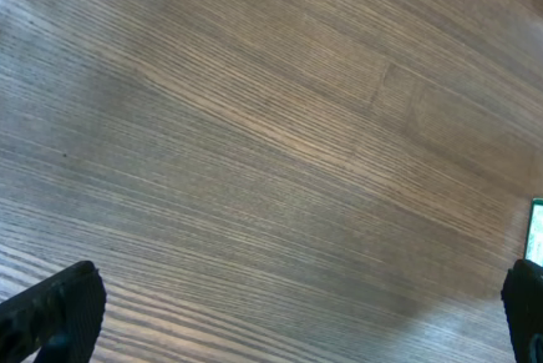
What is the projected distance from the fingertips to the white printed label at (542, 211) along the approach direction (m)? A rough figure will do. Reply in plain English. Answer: The approach-axis offset between the TCP and the white printed label at (542, 211) is 0.23 meters.
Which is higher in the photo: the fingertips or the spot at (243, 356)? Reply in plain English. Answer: In the photo, the fingertips appear higher than the spot at (243, 356).
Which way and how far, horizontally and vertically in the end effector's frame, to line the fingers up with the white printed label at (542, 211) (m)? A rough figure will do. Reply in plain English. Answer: The sideways and vertical offset from the gripper's axis to the white printed label at (542, 211) is 0.21 meters to the right and 0.15 meters down.
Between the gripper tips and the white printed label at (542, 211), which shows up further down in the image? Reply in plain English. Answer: The gripper tips are further down in the image.
